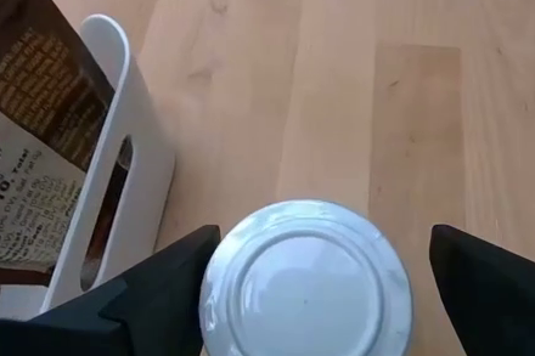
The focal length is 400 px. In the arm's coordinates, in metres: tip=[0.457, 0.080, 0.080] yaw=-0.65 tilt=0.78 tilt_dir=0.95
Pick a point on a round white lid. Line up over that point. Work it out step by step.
Round white lid: at (304, 308)
Spot straight below the gripper: (324, 248)
Offset right in the image ≈ -0.006 m
Offset up in the image ≈ -0.018 m
Image right, in the arm's axes = (cos(yaw), sin(yaw)) = (cos(-0.65), sin(-0.65)) = (0.796, -0.605)
Image up, in the arm's axes = (-sin(yaw), cos(yaw)) = (0.605, 0.796)
Move = offset right × image right + offset up × image up = -0.006 × (0.796, -0.605) + (-0.018) × (0.605, 0.796) = (-0.016, -0.011) m
Goal = tip + move = (0.457, 0.080) + (-0.016, -0.011) = (0.441, 0.069) m
Distance to move = √((-0.016)² + (-0.011)²) = 0.019 m
Lined up before the move (within 0.02 m)? 0.019 < 0.02, so yes
